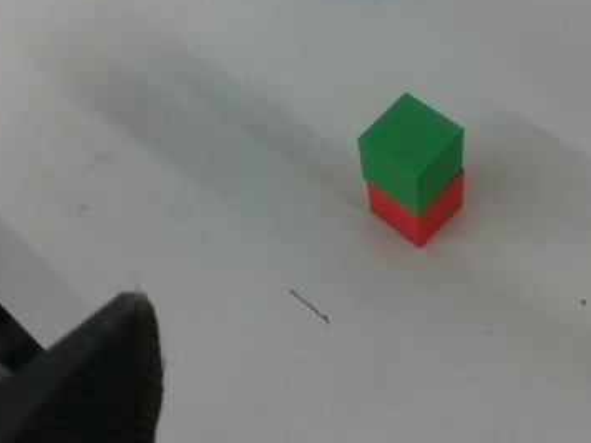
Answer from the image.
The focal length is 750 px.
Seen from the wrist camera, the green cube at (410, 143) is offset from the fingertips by 3.4 cm to the right.
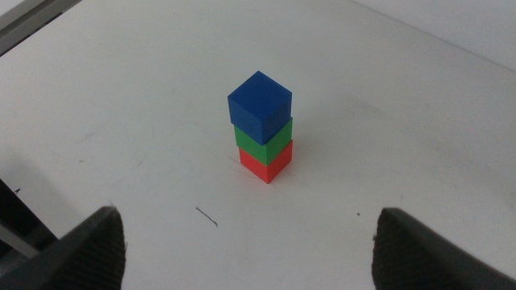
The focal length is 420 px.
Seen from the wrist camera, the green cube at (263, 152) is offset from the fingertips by 3.5 cm to the right.
